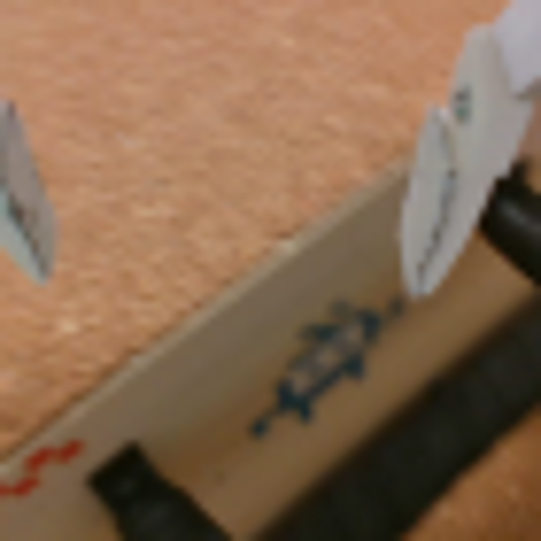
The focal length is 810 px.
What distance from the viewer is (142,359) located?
0.821ft

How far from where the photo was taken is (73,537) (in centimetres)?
28.6

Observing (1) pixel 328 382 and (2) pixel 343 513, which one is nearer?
(2) pixel 343 513

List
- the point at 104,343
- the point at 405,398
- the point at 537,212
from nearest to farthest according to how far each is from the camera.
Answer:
1. the point at 104,343
2. the point at 537,212
3. the point at 405,398

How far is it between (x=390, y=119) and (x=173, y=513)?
15.3 cm

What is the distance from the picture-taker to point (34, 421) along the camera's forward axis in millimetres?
239

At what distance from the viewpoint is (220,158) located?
10.91 inches

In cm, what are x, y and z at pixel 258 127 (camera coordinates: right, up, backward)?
(-0.4, 5.0, -28.3)

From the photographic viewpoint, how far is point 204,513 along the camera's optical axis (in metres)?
0.286

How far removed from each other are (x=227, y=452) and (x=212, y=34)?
0.555ft

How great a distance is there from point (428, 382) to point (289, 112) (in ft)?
0.701

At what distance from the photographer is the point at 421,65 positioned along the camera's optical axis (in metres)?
0.295

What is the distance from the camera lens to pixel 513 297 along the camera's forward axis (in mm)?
453

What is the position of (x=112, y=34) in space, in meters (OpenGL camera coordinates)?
(-0.061, 0.091, -0.310)

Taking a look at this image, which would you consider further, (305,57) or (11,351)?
(305,57)

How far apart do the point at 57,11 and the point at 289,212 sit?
5.30 inches

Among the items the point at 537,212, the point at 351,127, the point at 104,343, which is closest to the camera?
the point at 104,343

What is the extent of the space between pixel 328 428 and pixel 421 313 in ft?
0.238

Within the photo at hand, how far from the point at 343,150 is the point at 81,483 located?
142mm

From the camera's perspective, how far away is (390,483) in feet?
0.925

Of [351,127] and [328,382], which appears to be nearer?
[351,127]

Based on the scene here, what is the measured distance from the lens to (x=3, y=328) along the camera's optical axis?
0.250 metres

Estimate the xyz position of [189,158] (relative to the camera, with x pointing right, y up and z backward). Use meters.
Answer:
(-0.028, 0.039, -0.278)
